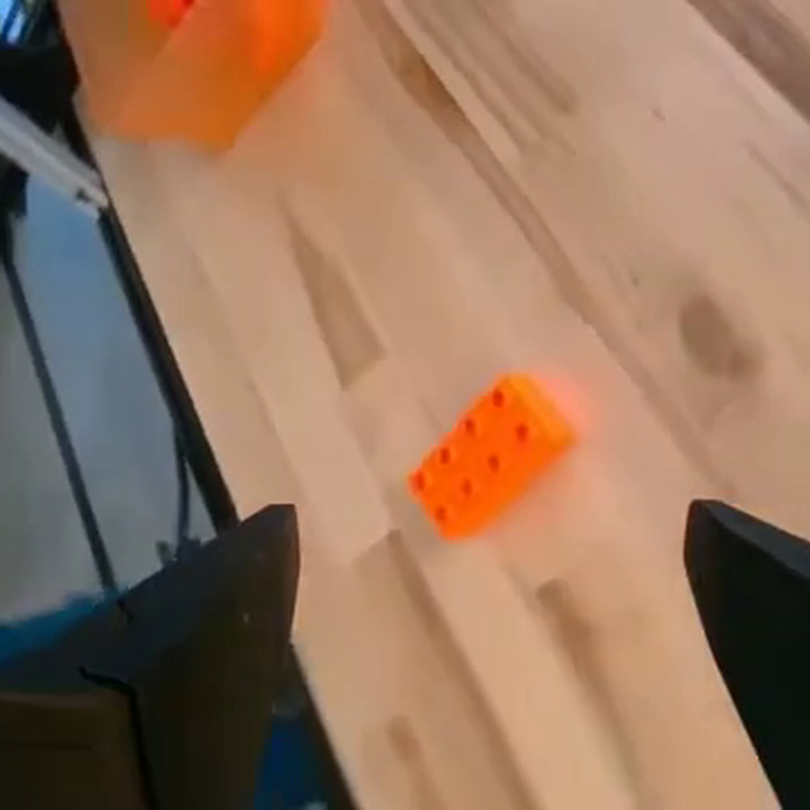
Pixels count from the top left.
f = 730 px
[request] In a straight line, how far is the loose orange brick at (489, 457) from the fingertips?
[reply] About 16.8 cm
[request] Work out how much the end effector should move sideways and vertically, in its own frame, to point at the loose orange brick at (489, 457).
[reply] Right 1.2 cm, then down 6.0 cm
